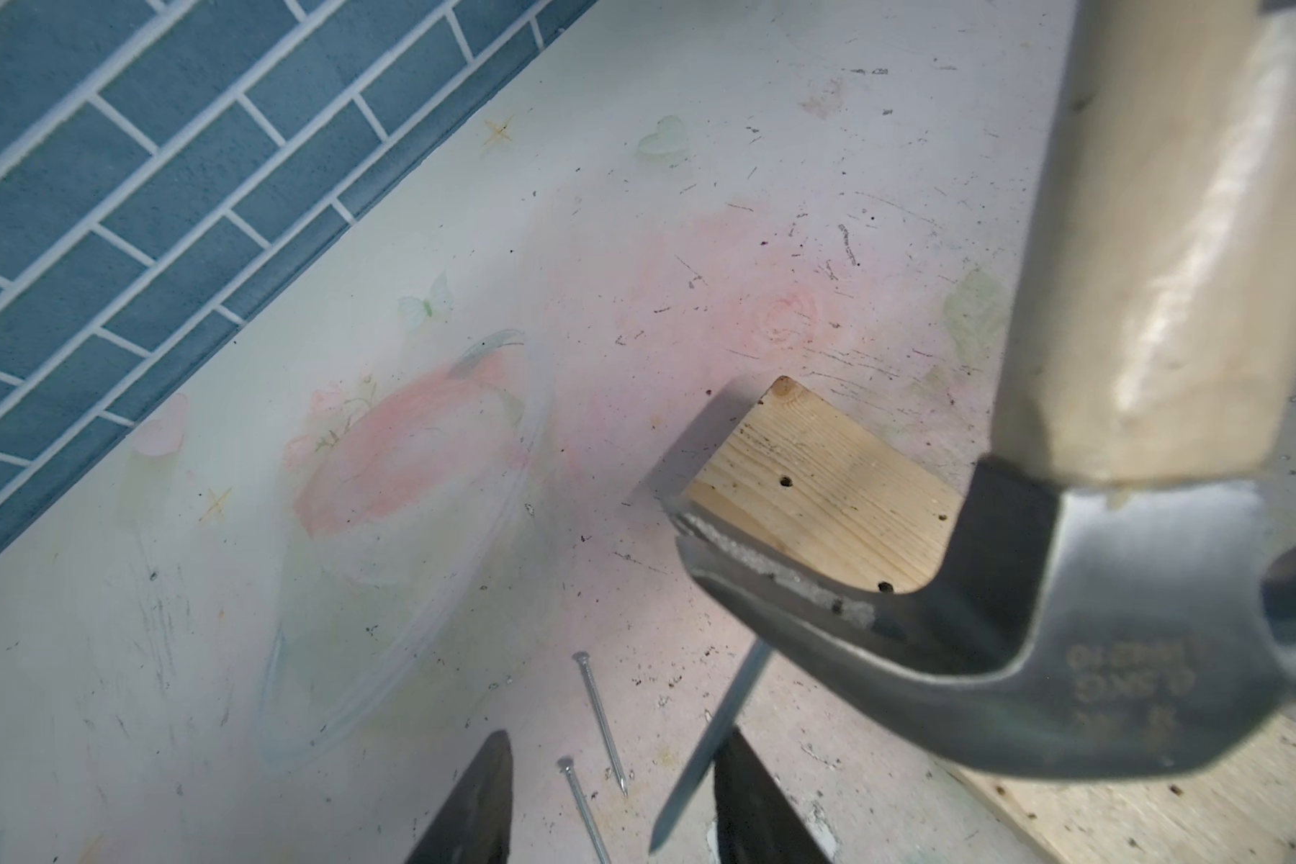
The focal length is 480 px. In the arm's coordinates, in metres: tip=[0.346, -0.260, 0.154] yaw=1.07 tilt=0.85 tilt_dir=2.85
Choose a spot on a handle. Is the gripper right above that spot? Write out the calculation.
Handle: at (1168, 292)
Where the gripper would land: (683, 691)
Gap right in the picture ≈ 0.076 m
Gap up in the picture ≈ 0.049 m
Picture right, in the arm's axes = (cos(yaw), sin(yaw)) = (cos(1.07), sin(1.07)) = (0.480, 0.877)
Picture up, in the arm's axes = (-sin(yaw), cos(yaw)) = (-0.877, 0.480)
Move = gap right × picture right + gap up × picture up = 0.076 × (0.480, 0.877) + 0.049 × (-0.877, 0.480) = (-0.006, 0.090) m
Goal = tip + move = (0.346, -0.260) + (-0.006, 0.090) = (0.340, -0.170) m
Distance to move = √((-0.006)² + 0.090²) = 0.090 m
Lined up (within 0.02 m)? 0.090 ≥ 0.02, so no
